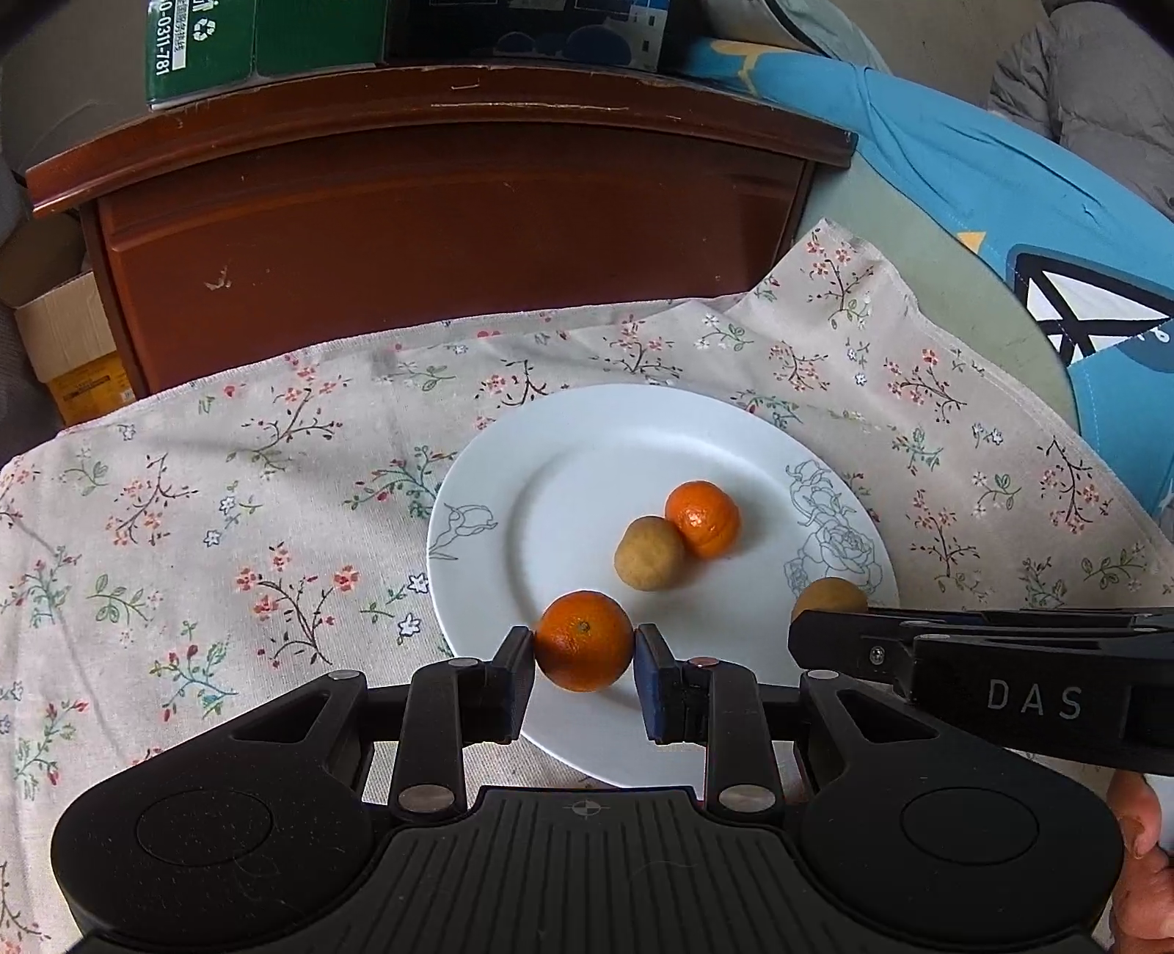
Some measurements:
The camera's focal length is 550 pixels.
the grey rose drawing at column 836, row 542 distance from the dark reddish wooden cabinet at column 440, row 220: 0.255 m
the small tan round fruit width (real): 0.027 m
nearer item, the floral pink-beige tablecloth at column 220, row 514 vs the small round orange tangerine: The small round orange tangerine
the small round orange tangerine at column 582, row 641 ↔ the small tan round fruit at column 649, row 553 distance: 0.068 m
